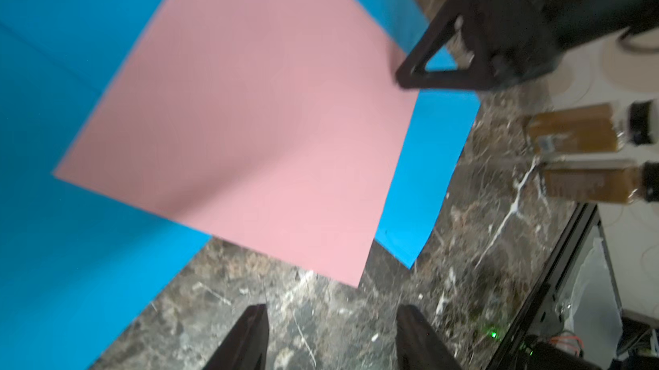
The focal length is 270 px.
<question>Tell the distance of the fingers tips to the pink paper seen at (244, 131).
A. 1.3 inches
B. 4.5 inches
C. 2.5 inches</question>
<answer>B</answer>
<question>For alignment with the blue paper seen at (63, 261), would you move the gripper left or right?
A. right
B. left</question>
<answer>B</answer>
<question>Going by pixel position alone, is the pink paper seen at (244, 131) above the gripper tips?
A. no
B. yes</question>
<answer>B</answer>
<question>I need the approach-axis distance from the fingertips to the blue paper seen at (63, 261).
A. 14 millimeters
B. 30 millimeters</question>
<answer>B</answer>
